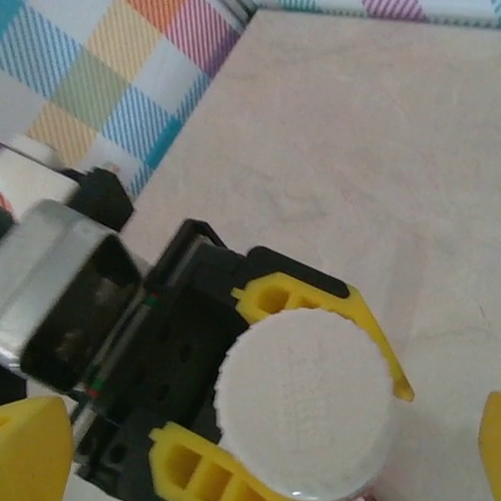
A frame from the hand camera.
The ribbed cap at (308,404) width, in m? 0.043 m.
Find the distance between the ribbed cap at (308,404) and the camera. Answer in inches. 4.6 in.
